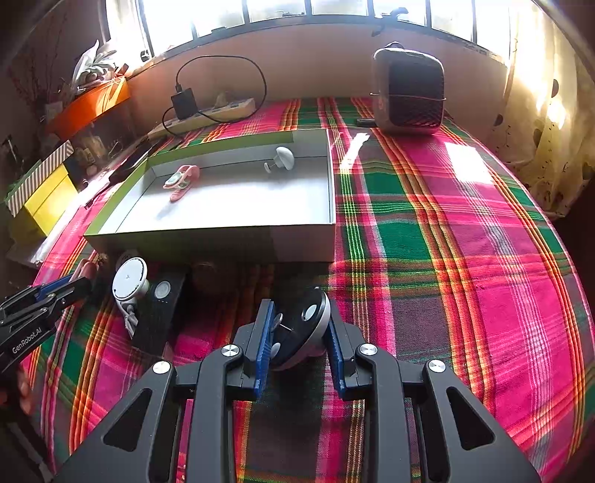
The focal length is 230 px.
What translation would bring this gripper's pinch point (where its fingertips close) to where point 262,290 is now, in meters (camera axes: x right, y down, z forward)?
(-0.022, -0.010, 0.015)

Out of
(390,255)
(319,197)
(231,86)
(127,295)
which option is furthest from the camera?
(231,86)

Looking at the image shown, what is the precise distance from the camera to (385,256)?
0.148m

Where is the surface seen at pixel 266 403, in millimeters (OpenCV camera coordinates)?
(-15, 80, 99)

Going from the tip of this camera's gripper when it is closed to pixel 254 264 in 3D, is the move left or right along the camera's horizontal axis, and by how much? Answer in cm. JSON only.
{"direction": "left", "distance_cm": 2.9}

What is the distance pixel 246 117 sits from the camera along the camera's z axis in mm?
390

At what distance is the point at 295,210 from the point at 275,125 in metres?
0.226

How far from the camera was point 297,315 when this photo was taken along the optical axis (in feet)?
0.349

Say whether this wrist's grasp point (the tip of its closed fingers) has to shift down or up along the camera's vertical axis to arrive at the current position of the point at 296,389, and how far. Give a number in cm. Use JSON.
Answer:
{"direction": "down", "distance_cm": 3.6}

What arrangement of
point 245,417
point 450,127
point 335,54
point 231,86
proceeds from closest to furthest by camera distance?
point 245,417
point 450,127
point 335,54
point 231,86

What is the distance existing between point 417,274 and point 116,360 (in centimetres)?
22.5

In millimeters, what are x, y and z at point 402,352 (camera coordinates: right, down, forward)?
(59, 57, 108)

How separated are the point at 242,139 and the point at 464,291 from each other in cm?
25.5

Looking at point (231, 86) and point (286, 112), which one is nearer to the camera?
point (286, 112)

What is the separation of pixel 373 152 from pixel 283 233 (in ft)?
0.604

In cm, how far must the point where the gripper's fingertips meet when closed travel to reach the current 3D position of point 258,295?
2.9

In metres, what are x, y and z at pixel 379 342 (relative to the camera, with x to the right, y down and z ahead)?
(0.047, 0.052, 0.114)

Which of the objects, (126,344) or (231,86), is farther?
(231,86)

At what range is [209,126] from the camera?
1.280 ft

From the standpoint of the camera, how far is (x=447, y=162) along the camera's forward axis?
227mm

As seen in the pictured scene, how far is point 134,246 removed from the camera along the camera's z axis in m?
0.158

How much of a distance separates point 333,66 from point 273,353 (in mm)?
551

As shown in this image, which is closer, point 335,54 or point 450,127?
point 450,127

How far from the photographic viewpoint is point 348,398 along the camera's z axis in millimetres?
65

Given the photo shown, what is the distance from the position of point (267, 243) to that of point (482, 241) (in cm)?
17.6

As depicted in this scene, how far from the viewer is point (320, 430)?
87 mm

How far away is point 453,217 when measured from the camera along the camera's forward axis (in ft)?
0.543
